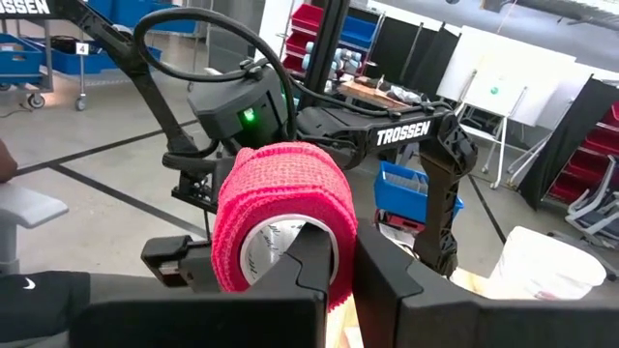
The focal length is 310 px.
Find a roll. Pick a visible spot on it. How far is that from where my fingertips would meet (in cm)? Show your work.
Where the fingertips would meet: pixel (341, 228), depth ≈ 10.9 cm
Roll: pixel (283, 217), depth ≈ 8.5 cm
Ahead = object depth − fingertip depth = 8.5 − 10.9 = -2.4 cm
Right of the fingertips ≈ -1.8 cm
Down from the fingertips ≈ -0.7 cm
Straight-line distance = √(ahead² + right² + down²) = √((-2.4)² + (-1.8)² + (-0.7)²) = 3.1 cm
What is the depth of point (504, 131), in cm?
437.5
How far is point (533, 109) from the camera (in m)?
4.047
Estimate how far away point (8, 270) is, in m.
0.790
